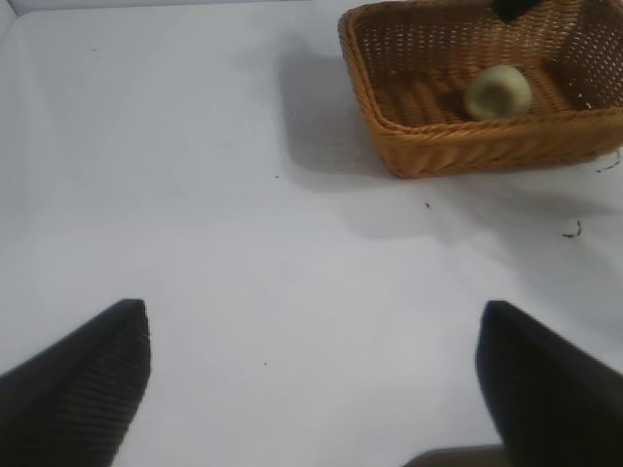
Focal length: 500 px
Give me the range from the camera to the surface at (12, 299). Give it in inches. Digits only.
15.0
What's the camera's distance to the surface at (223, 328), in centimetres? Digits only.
36.3
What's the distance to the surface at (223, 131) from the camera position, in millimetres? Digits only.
490
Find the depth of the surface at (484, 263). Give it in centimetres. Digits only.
39.5
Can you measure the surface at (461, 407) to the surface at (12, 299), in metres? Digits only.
0.334
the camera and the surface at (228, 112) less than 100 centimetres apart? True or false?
true
